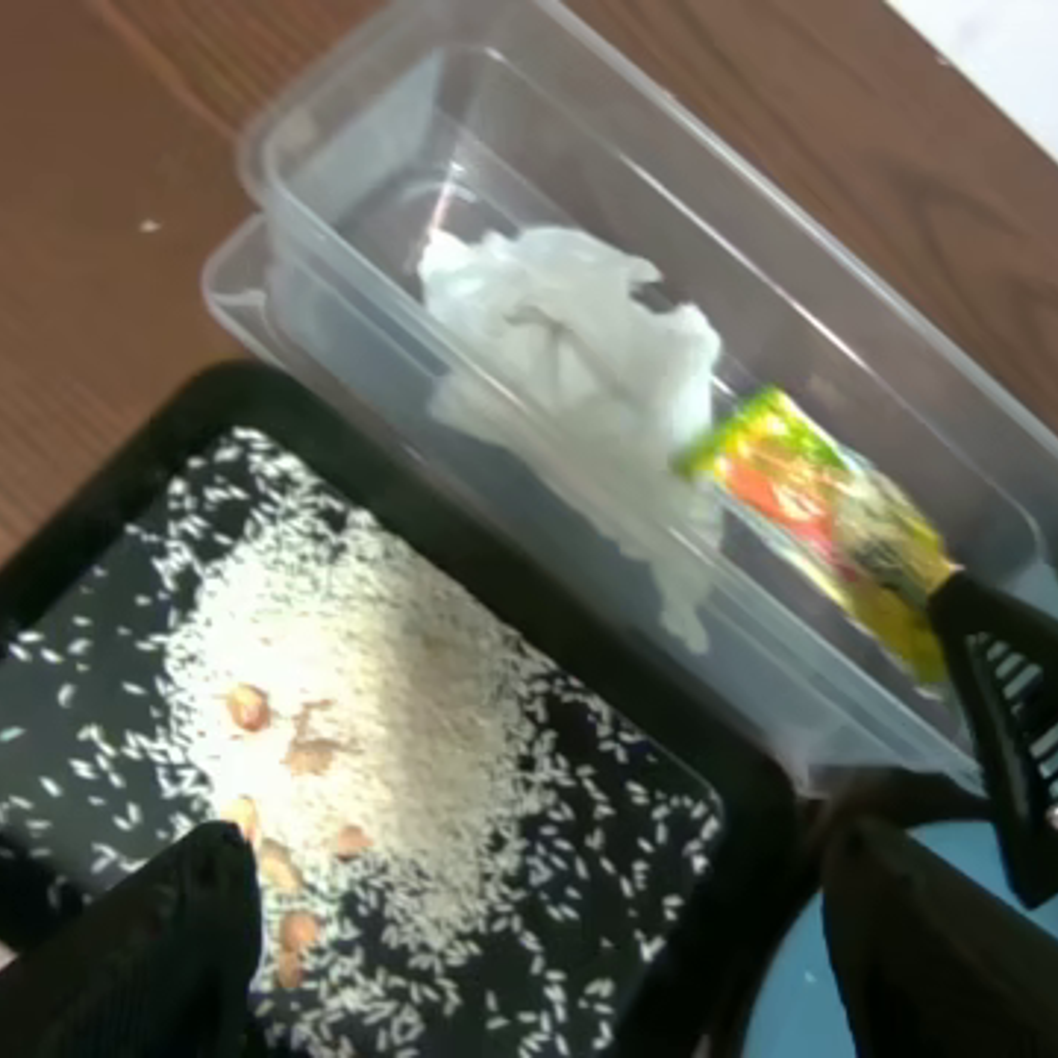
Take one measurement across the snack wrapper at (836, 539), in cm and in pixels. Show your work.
Real size: about 5.5 cm
Edge pixels: (806, 573), (888, 481)
Size in the image = sqrt((888 - 806)^2 + (573 - 481)^2) = 123 px
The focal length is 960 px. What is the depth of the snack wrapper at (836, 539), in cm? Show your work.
Depth = focal length * real size / size in the image = 960 * 5.5 / 123 = 42.9 cm
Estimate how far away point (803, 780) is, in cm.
38.5
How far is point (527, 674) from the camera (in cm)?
36.7
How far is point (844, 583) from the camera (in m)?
0.40
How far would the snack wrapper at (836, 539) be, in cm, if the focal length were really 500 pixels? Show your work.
Depth = focal length * real size / size in the image = 500 * 5.5 / 123 = 22.4 cm
